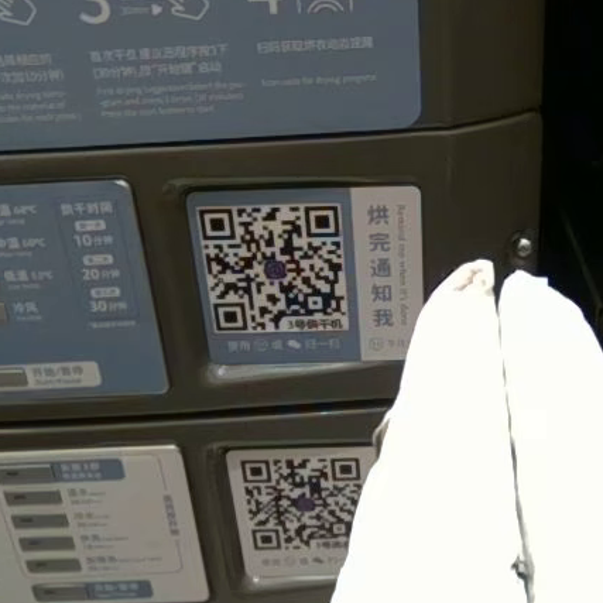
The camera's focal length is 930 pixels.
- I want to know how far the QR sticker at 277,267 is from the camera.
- ~41.3 centimeters
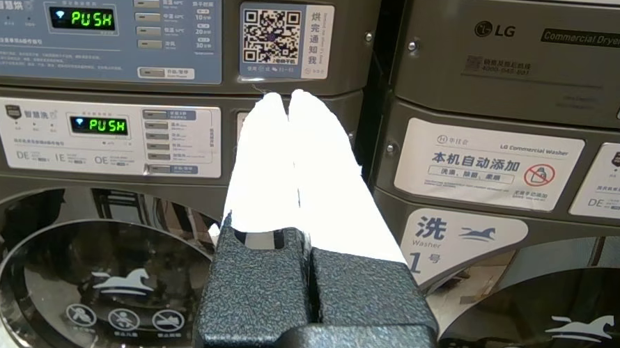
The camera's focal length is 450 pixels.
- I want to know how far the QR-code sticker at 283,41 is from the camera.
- ~49.6 centimeters
